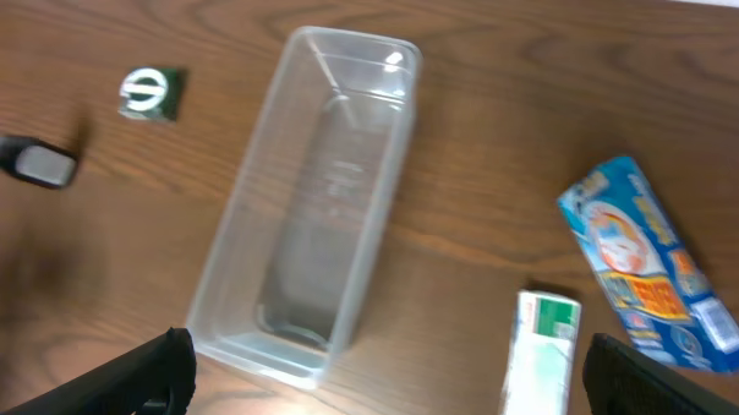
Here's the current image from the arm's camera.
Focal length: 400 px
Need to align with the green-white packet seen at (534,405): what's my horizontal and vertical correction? Right: 128 millimeters / down: 225 millimeters.
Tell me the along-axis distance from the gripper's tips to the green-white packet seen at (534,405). 179 millimeters.
